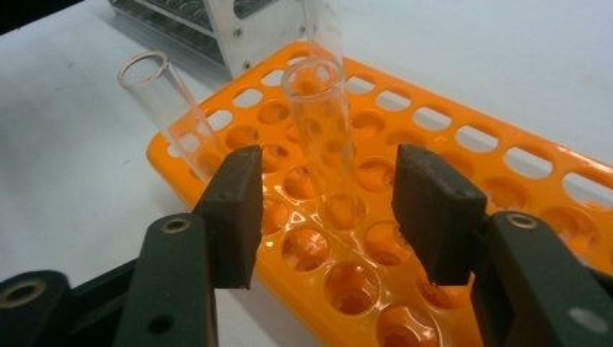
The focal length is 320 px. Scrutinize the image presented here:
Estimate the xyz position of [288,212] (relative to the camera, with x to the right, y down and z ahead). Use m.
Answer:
(-0.008, 0.016, 0.133)

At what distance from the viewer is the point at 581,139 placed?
194 mm

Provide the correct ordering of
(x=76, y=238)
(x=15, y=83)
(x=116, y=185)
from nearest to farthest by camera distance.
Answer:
1. (x=76, y=238)
2. (x=116, y=185)
3. (x=15, y=83)

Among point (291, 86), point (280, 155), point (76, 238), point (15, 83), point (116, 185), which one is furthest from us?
point (15, 83)

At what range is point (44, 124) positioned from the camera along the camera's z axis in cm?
27.2

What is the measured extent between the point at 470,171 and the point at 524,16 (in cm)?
23.6

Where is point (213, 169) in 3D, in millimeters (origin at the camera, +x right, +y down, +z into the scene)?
(-32, -1, 109)

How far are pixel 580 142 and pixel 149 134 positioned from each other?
29.5 cm

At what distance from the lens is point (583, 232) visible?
0.373 ft

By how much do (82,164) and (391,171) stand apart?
228mm

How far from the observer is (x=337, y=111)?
0.239 ft

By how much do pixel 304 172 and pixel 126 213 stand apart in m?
0.132

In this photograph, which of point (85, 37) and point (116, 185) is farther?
point (85, 37)

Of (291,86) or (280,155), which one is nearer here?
(291,86)

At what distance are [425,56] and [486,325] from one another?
0.797 feet

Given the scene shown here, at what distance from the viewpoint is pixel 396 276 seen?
0.364 feet

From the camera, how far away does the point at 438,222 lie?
0.245 ft

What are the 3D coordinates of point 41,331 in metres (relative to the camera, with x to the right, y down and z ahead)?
(-0.040, 0.024, 0.048)

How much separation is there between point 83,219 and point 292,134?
15.2 centimetres

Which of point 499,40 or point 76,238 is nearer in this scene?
point 76,238

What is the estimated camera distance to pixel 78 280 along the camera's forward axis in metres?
0.179

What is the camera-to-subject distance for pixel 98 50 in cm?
33.7

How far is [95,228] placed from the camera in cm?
20.0
